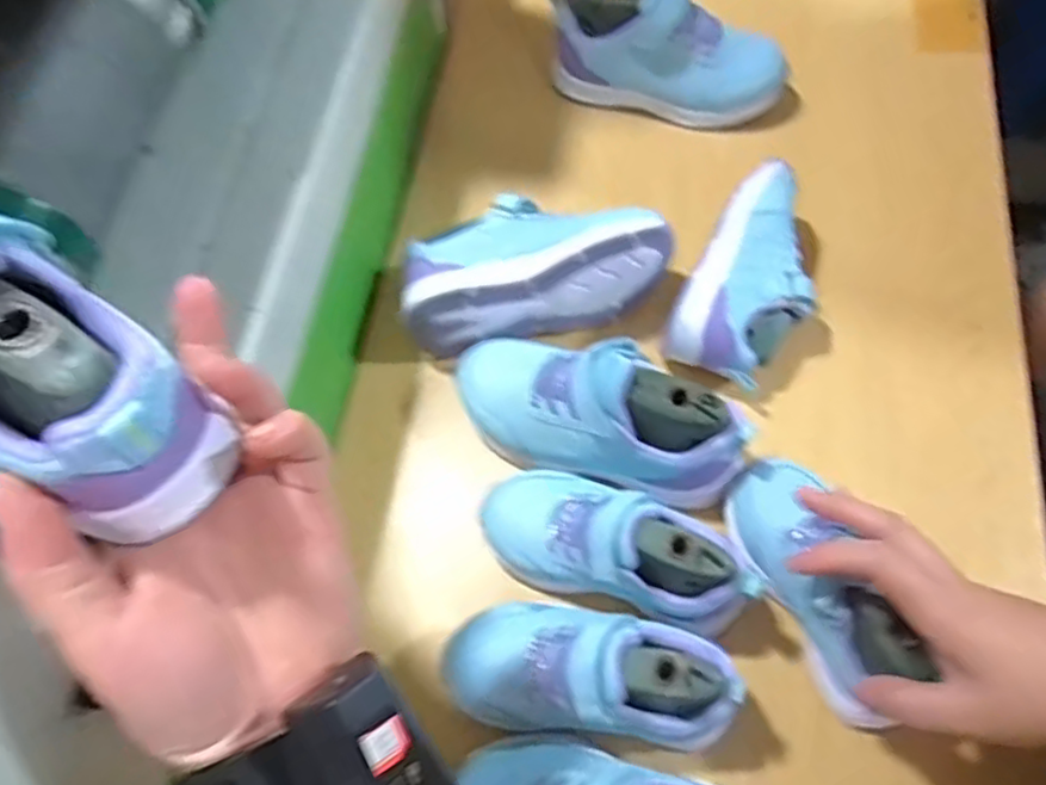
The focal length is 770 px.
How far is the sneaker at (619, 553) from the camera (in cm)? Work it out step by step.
Edges: (480, 510), (760, 591)
Physical size across the line of sight ≈ 17.3 cm
Apparent size = √((760 − 480)² + (591 − 510)²) = 291 px
Depth = focal length × physical size / apparent size = 770 × 17.3 / 291 = 45.8 cm
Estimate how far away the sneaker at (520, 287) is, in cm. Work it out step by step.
Edges: (399, 297), (674, 237)
Physical size across the line of sight ≈ 19.8 cm
Apparent size = √((674 − 399)² + (297 − 237)²) = 281 px
Depth = focal length × physical size / apparent size = 770 × 19.8 / 281 = 54.3 cm
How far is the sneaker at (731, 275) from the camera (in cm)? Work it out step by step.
Edges: (785, 162), (678, 363)
Physical size across the line of sight ≈ 15.7 cm
Apparent size = √((785 − 678)² + (363 − 162)²) = 228 px
Depth = focal length × physical size / apparent size = 770 × 15.7 / 228 = 53.0 cm
